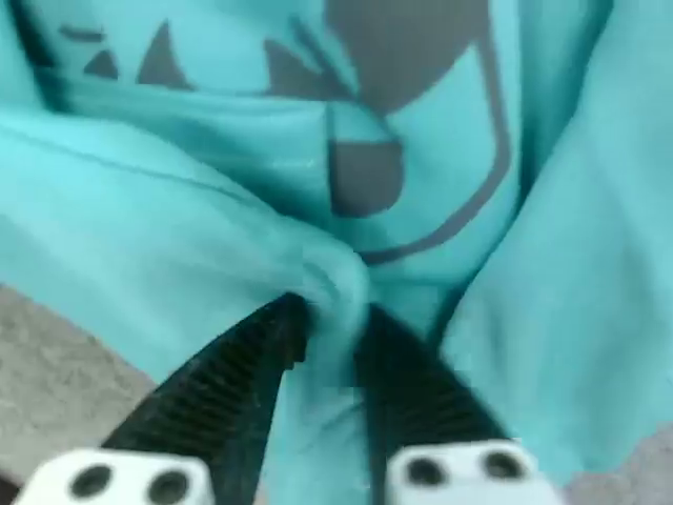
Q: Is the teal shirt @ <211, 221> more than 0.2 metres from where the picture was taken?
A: No.
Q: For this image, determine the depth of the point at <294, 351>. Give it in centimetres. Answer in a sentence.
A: The depth of the point at <294, 351> is 12.4 centimetres.
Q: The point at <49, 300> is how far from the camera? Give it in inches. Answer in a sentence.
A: The camera is separated from the point at <49, 300> by 5.5 inches.
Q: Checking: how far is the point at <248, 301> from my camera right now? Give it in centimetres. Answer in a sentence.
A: The camera sees the point at <248, 301> at a depth of 13.0 centimetres.
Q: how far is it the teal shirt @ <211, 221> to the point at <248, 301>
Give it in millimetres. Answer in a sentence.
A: Between the teal shirt @ <211, 221> and the point at <248, 301>, the distance is 27 millimetres.
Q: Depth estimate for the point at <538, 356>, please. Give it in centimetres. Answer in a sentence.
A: The depth of the point at <538, 356> is 12.9 centimetres.
